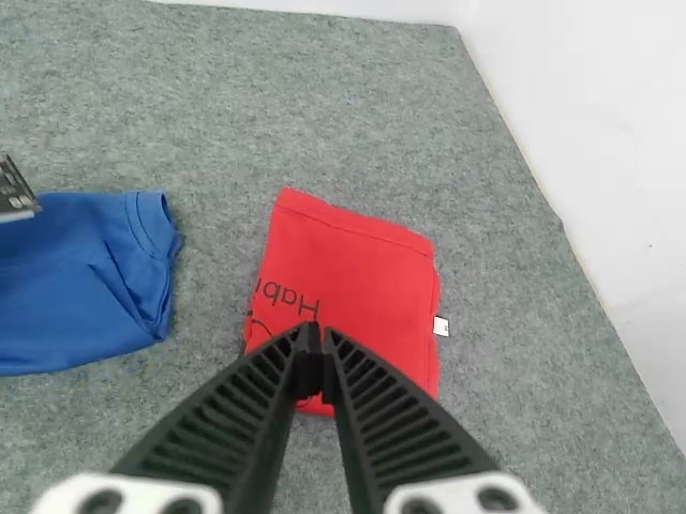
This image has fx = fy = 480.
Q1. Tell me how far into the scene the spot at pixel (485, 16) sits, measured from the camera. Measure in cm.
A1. 58.1 centimetres

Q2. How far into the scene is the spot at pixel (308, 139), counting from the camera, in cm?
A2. 46.2 centimetres

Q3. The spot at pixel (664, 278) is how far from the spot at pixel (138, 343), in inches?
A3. 17.4 inches

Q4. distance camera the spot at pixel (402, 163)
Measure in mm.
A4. 491 millimetres

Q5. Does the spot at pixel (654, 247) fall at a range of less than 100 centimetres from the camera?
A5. yes

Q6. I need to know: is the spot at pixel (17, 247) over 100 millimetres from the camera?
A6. yes

